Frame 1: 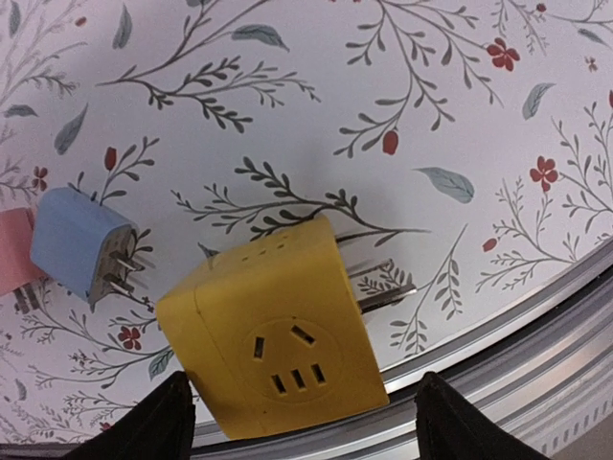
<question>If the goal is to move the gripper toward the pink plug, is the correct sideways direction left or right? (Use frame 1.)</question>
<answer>Left.</answer>
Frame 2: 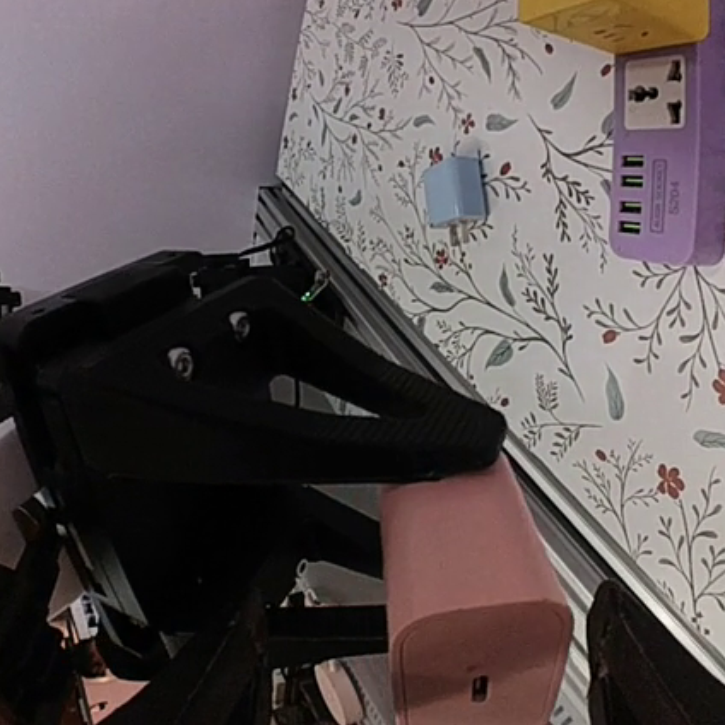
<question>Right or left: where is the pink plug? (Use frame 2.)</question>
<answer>Right.</answer>
